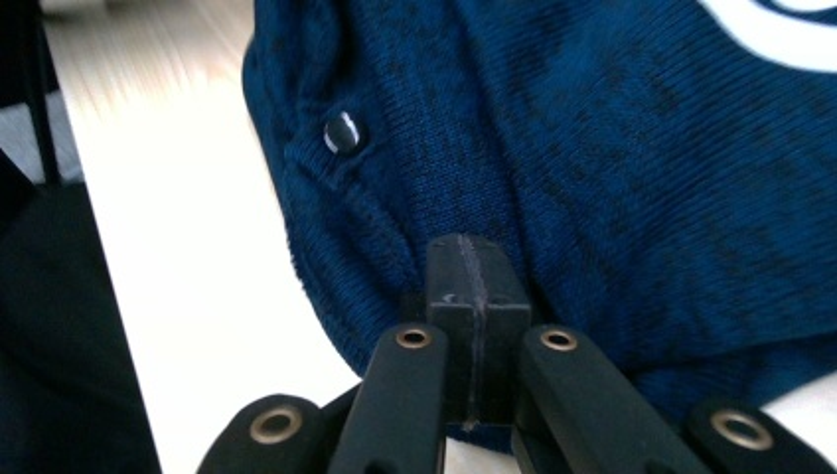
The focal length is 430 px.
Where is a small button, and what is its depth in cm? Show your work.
Location: (342, 131)
Edges: (330, 149), (357, 122)
Apparent size = √((357 − 330)² + (149 − 122)²) = 38 px
Real size ≈ 1.3 cm
Depth = focal length × real size / apparent size = 430 × 1.3 / 38 = 14.7 cm
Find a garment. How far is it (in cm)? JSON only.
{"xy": [610, 149], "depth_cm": 12.0}
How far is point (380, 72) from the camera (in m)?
0.151
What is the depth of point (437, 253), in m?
0.095
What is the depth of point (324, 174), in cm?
14.3
